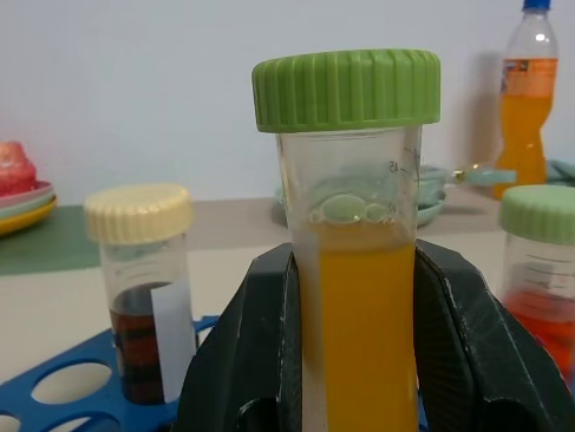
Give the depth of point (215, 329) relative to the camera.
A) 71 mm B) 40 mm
A

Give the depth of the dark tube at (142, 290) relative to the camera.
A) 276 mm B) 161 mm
B

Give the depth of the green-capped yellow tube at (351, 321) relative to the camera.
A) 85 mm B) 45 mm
A

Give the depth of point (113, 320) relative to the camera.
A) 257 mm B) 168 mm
B

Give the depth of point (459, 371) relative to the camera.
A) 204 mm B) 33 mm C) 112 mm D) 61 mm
D

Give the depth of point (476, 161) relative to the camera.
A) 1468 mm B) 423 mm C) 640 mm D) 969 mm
C

